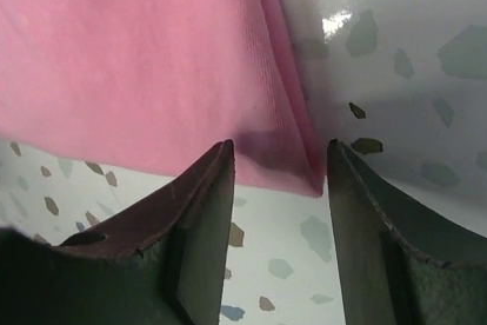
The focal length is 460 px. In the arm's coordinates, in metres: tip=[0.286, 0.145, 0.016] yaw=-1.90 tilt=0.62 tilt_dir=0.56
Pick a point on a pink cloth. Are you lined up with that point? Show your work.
Pink cloth: pixel (91, 14)
Spot straight below the gripper: (284, 148)
Error right in the picture ≈ -0.075 m
Error up in the picture ≈ 0.036 m
Picture right, in the arm's axes = (cos(yaw), sin(yaw)) = (cos(-1.90), sin(-1.90)) = (-0.323, -0.946)
Picture up, in the arm's axes = (-sin(yaw), cos(yaw)) = (0.946, -0.323)
Move = error right × picture right + error up × picture up = -0.075 × (-0.323, -0.946) + 0.036 × (0.946, -0.323) = (0.058, 0.059) m
Goal = tip + move = (0.286, 0.145) + (0.058, 0.059) = (0.344, 0.204) m
Length of the move = √(0.058² + 0.059²) = 0.083 m
Lined up (within 0.02 m)? 0.083 ≥ 0.02, so no
